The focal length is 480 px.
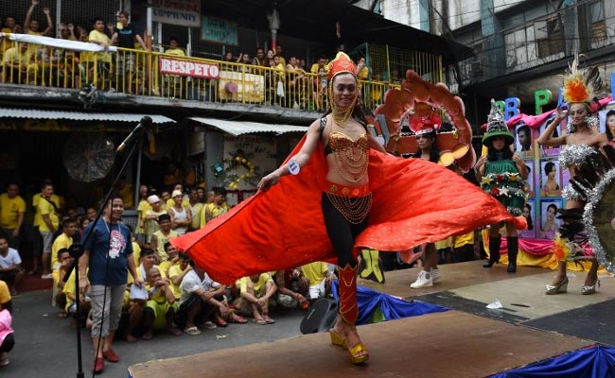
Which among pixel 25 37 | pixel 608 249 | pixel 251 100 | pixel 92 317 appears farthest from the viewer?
pixel 251 100

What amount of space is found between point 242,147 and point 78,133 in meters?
3.47

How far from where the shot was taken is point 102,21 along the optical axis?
10375 mm

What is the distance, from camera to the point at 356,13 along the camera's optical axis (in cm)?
1352

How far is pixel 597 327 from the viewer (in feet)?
10.9

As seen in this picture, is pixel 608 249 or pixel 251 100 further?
pixel 251 100

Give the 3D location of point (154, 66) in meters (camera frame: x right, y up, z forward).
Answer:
(-3.19, 2.56, 10.08)

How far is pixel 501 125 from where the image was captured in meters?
5.55

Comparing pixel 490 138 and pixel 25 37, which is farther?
pixel 25 37

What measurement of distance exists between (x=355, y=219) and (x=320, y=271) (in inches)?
178

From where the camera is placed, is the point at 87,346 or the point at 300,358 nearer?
the point at 300,358

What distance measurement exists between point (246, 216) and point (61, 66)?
805cm

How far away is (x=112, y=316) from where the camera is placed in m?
4.93

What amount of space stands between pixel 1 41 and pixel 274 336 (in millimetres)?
7120

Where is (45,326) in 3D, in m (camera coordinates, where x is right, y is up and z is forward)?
(-3.32, -1.75, 6.12)

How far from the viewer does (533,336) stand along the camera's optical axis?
3.21m

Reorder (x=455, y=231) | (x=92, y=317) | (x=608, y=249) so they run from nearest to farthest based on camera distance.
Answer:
(x=455, y=231) < (x=608, y=249) < (x=92, y=317)

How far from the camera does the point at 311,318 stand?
4637mm

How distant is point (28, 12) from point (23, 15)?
49.5 inches

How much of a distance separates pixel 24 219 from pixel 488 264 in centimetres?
792

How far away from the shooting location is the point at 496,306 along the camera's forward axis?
3936 mm

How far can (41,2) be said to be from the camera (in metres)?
10.4

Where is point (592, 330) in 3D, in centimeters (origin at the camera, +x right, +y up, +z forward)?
(193, -96, 326)
